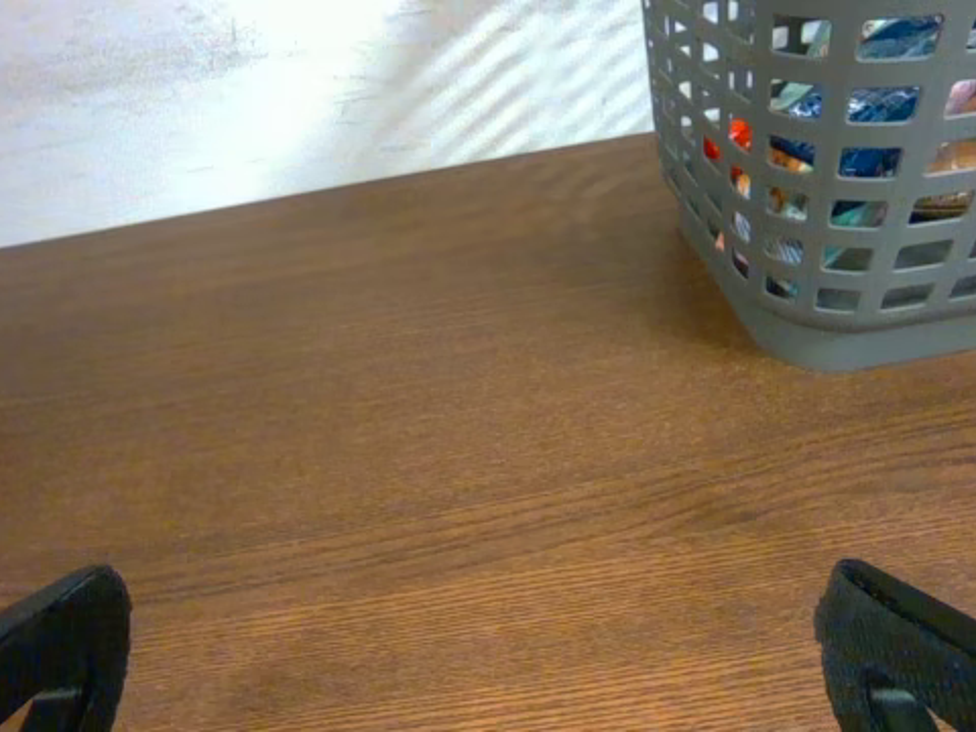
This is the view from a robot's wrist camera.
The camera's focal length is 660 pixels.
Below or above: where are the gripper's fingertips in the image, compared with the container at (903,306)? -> below
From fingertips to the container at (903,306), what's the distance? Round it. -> roughly 0.28 m
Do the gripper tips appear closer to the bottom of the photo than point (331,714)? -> no
